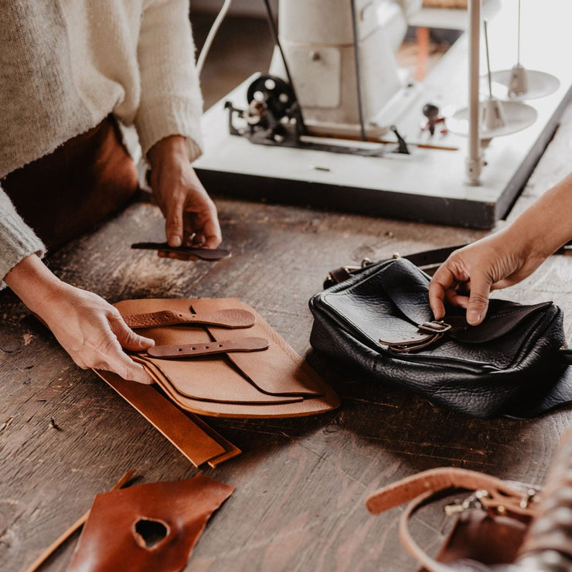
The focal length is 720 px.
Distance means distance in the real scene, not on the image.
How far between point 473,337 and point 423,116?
956 millimetres

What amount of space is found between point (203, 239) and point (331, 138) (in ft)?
1.82

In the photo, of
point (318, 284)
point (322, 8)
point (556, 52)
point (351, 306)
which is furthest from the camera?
point (556, 52)

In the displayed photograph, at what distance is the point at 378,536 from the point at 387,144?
1.11 m

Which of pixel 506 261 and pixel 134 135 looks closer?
pixel 506 261

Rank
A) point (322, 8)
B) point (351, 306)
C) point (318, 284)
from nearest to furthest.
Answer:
point (351, 306)
point (318, 284)
point (322, 8)

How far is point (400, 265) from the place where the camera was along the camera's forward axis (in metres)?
1.13

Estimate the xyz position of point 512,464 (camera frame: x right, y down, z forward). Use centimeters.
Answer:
(28, 22, 89)

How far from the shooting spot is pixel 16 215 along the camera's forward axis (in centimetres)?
108

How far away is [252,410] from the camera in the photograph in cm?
96

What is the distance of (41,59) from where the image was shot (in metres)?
1.20

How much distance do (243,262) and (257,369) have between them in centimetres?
39

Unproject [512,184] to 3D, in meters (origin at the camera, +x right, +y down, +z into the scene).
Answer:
(0.47, -0.21, 1.52)

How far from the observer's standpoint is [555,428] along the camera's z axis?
0.93 meters

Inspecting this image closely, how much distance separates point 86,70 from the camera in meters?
1.35

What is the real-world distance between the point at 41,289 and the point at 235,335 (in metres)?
0.29

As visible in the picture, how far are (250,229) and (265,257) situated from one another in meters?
0.14

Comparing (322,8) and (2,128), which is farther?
(322,8)

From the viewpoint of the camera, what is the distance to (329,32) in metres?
1.63

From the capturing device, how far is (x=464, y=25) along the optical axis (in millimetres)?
2324

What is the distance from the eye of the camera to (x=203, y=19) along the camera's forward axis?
169 inches

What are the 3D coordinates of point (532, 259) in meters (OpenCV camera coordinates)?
(0.37, -0.04, 1.09)

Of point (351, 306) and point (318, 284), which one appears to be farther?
point (318, 284)
